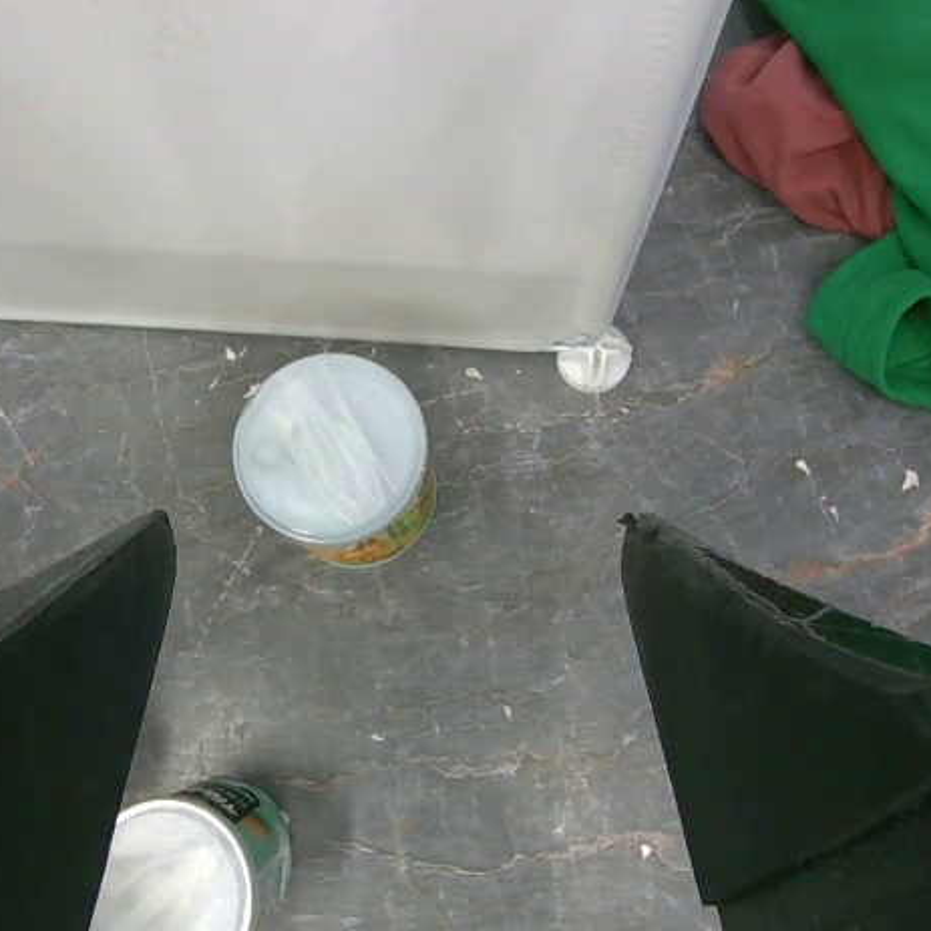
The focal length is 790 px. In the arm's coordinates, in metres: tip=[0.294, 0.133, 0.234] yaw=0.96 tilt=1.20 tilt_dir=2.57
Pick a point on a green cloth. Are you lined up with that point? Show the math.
Green cloth: at (929, 51)
Spot straight below the gripper: (452, 635)
Offset right in the image ≈ 0.219 m
Offset up in the image ≈ 0.241 m
Image right, in the arm's axes = (cos(yaw), sin(yaw)) = (cos(0.96), sin(0.96)) = (0.574, 0.819)
Image up, in the arm's axes = (-sin(yaw), cos(yaw)) = (-0.819, 0.574)
Move = offset right × image right + offset up × image up = 0.219 × (0.574, 0.819) + 0.241 × (-0.819, 0.574) = (-0.072, 0.318) m
Goal = tip + move = (0.294, 0.133) + (-0.072, 0.318) = (0.222, 0.451) m
Distance to move = √((-0.072)² + 0.318²) = 0.326 m
Lined up (within 0.02 m)? 0.326 ≥ 0.02, so no
